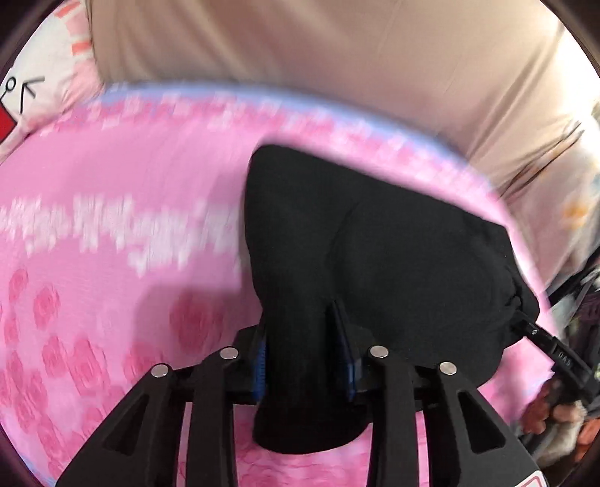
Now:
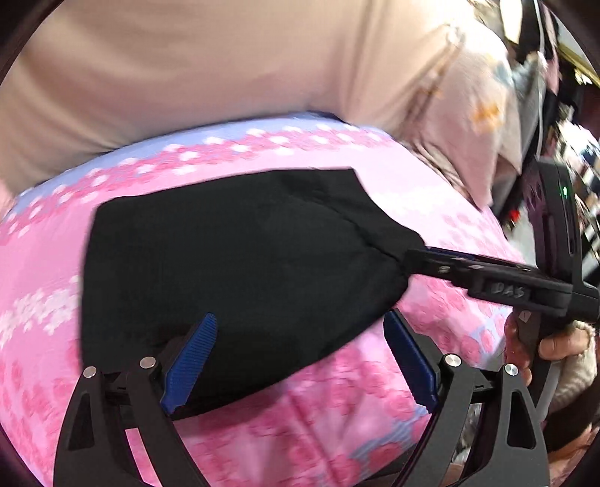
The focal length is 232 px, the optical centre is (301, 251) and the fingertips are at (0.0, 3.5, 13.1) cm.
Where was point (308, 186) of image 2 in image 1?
[480, 232]
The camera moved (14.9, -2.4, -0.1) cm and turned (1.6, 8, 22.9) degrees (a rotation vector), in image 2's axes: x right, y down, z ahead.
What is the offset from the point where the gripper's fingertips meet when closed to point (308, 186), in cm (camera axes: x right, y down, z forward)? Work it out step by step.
Match in image 1: (480, 232)
Lens distortion: too large to triangulate
Depth ≈ 23.6 cm
Right of the camera = (x − centre x) × depth ÷ focal length = (308 − 301) × 23.6 ÷ 232 = 0.7 cm
Down from the camera = (y − centre y) × depth ÷ focal length = (186 − 251) × 23.6 ÷ 232 = -6.6 cm
Offset = (right, down, depth) − fingertips = (0.7, -6.6, 23.6) − (0.0, 3.5, 13.1) = (0.7, -10.1, 10.5) cm
Between the fingers? no
